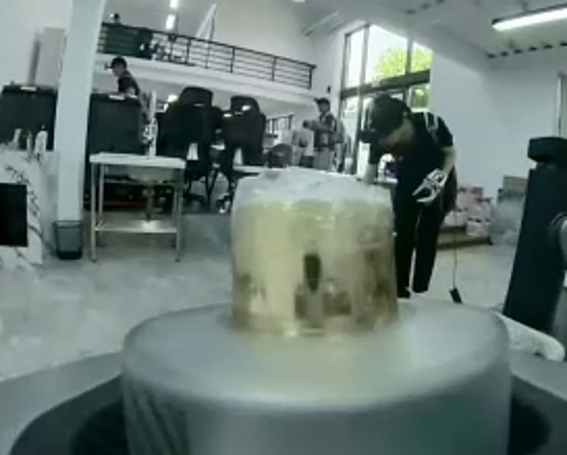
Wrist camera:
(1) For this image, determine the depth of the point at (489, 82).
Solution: 14.0 feet
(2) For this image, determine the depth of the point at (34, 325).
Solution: 5.1 feet
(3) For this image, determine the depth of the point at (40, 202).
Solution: 6.7 feet
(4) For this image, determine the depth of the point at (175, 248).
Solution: 9.9 feet
